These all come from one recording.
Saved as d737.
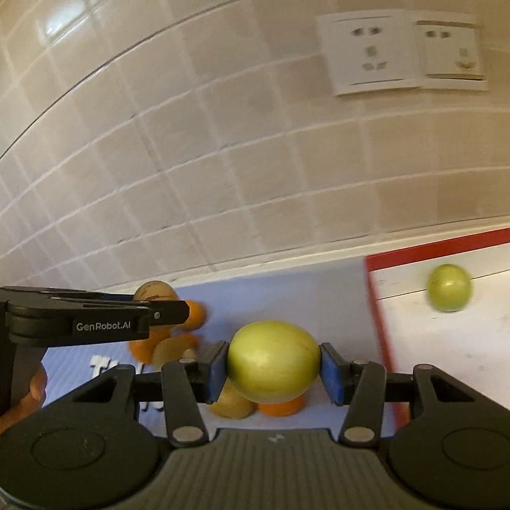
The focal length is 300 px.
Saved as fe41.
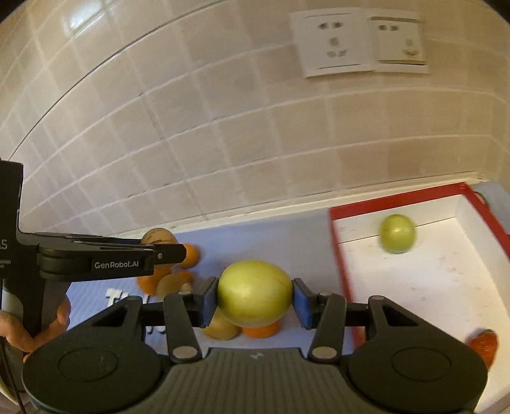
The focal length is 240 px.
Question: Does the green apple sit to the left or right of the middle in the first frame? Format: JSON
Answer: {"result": "right"}

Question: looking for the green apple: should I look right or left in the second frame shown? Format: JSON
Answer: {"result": "right"}

